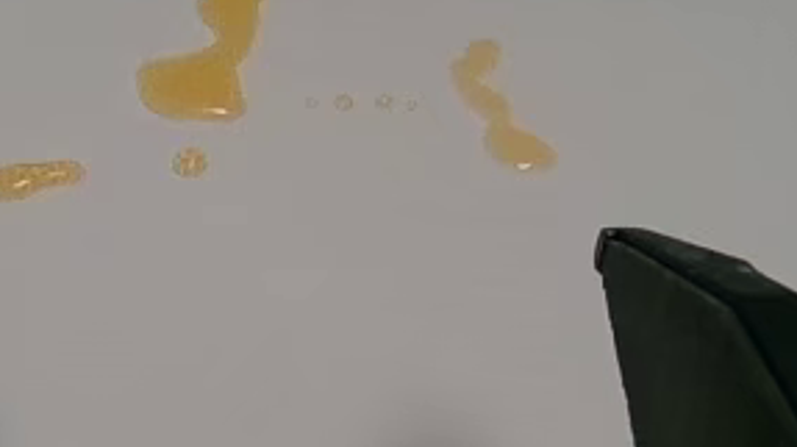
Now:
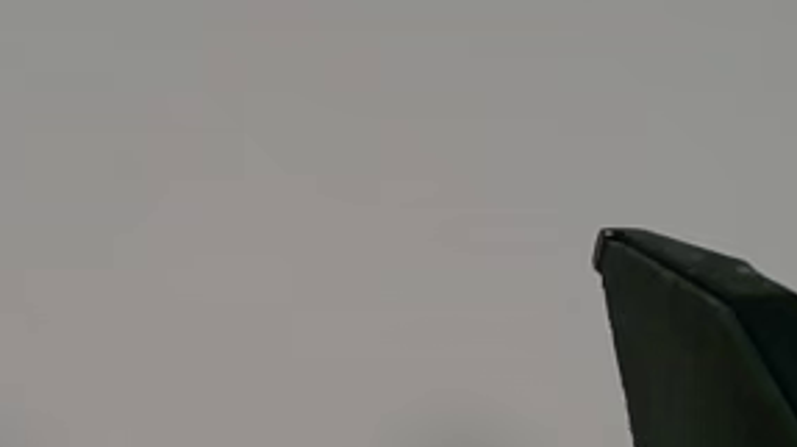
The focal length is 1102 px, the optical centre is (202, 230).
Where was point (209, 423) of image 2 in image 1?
out of view
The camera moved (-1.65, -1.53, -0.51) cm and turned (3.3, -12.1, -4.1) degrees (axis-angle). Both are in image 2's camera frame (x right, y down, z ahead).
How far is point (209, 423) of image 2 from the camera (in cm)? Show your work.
In image 1: out of view, so can't triangulate
Depth ≈ 20.4 cm
